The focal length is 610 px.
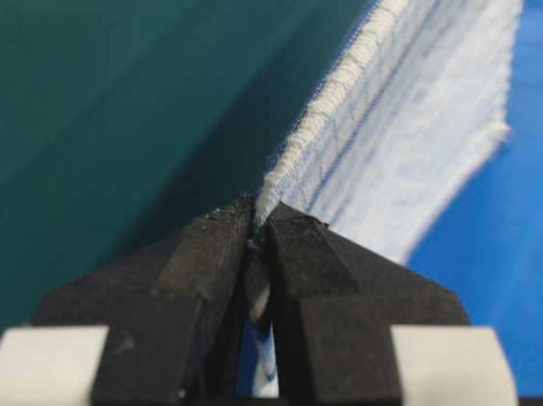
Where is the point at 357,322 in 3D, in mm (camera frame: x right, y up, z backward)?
(12, -17, -85)

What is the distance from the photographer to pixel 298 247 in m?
0.118

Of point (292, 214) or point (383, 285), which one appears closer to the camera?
point (383, 285)

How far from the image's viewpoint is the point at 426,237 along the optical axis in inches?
15.71

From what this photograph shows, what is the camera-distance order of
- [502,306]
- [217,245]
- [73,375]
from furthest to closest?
1. [502,306]
2. [217,245]
3. [73,375]

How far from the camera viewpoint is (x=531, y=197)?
0.413m

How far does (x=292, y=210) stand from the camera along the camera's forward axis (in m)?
0.147

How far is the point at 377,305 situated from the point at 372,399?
20 mm

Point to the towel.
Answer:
(415, 90)

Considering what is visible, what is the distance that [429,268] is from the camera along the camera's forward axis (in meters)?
0.383

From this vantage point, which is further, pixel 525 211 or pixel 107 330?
pixel 525 211

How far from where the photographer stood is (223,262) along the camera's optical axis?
0.364 feet

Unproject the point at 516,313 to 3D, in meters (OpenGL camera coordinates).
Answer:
(0.142, -0.064, -0.355)

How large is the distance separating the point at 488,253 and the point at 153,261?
0.322 m

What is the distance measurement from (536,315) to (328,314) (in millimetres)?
305

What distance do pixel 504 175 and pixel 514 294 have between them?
0.100m

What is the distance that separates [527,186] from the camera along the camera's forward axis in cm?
42.0

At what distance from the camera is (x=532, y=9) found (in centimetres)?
56.1
